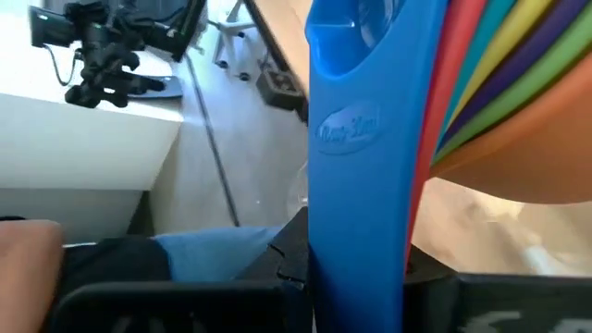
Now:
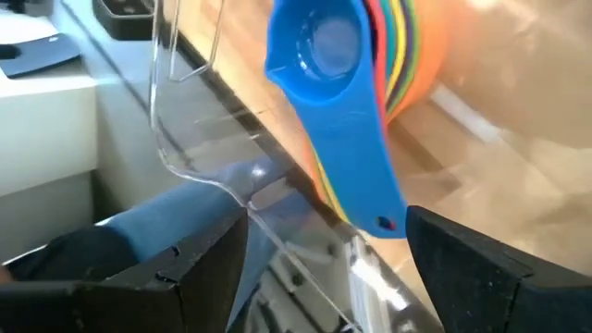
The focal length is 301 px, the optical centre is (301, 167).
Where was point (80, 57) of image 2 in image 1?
[181, 97]
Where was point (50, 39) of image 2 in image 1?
[165, 78]
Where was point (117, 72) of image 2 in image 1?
[205, 117]
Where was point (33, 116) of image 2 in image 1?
[125, 131]
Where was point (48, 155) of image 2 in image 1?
[119, 166]
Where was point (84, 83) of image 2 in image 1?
[174, 118]
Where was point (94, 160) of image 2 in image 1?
[151, 183]
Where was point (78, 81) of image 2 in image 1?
[170, 115]
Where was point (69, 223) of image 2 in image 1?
[104, 231]
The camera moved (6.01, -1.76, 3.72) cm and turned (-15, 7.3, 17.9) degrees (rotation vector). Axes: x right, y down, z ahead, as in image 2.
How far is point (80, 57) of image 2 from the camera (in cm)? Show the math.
Same point in image 1: (181, 97)
Lens distortion: small
Corrected for the turn = (181, 97) rotated by (15, -7.3, -17.9) degrees = (89, 55)
Shift in x = 89 - 80 = 9 px, too small to triangulate
Depth by eye ≈ 265.7 cm
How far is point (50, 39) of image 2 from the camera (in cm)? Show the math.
Same point in image 1: (165, 78)
Lens distortion: small
Corrected for the turn = (165, 78) rotated by (15, -7.3, -17.9) degrees = (59, 37)
Shift in x = 59 - 50 = 9 px, too small to triangulate
Depth by eye ≈ 255.6 cm
